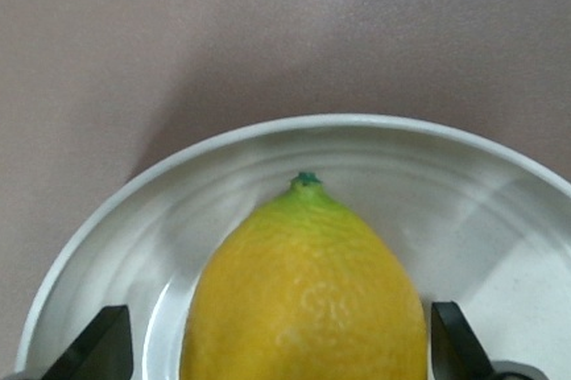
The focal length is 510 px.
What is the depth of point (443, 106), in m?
0.15
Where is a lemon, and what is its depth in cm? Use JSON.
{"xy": [302, 319], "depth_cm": 11.6}
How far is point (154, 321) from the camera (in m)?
0.16
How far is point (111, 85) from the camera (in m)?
0.16
